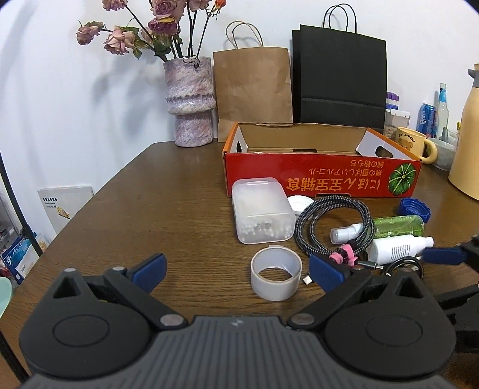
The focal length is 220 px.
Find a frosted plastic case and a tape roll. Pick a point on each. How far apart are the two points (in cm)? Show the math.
Frosted plastic case: pixel (265, 216), depth ~ 23.7 cm
Tape roll: pixel (273, 257), depth ~ 20.7 cm
Gap in the image plane ~ 3.7 cm
Depth gap = 23.7 - 20.7 = 3.0 cm
Straight-line distance = sqrt(gap in the image plane**2 + depth gap**2) = sqrt(3.7**2 + 3.0**2) = 4.8 cm
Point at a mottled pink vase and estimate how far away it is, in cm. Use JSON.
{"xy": [190, 93], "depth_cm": 50.3}
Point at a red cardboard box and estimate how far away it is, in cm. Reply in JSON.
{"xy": [313, 159], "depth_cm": 29.6}
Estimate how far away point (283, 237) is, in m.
0.248
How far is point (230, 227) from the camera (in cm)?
27.8
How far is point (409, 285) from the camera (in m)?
0.071
